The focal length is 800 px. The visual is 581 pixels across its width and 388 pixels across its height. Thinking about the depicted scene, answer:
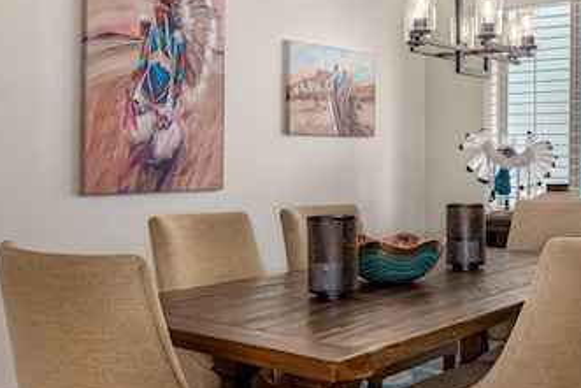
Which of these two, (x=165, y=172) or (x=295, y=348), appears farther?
(x=165, y=172)

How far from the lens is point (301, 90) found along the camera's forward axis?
15.8ft

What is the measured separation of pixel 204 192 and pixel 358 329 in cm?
235

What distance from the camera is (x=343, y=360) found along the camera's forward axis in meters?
1.74

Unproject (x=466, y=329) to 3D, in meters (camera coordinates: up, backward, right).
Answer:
(-0.36, -2.13, 0.47)

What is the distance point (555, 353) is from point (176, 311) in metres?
1.04

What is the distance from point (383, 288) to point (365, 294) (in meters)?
0.12

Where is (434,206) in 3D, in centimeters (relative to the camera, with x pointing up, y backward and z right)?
(-9, -590, 108)

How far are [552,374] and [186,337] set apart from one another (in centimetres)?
93

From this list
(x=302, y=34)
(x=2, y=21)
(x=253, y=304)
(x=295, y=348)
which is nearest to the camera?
(x=295, y=348)

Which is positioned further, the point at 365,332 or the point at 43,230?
the point at 43,230

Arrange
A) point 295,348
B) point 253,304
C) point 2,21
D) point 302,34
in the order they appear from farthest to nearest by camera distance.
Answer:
point 302,34, point 2,21, point 253,304, point 295,348

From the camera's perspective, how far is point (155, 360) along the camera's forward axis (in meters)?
1.67

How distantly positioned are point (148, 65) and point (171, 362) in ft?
8.03

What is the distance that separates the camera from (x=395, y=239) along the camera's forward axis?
2.98 m

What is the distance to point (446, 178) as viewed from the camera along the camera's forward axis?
5.81 meters

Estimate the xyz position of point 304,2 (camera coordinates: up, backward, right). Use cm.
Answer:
(118, -487, 9)

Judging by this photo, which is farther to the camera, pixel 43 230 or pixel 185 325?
pixel 43 230

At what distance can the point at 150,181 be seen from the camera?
3.96 meters

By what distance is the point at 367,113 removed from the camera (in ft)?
17.5

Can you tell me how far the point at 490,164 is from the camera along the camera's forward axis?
196 inches

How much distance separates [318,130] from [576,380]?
310 cm

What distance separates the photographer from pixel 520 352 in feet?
6.52
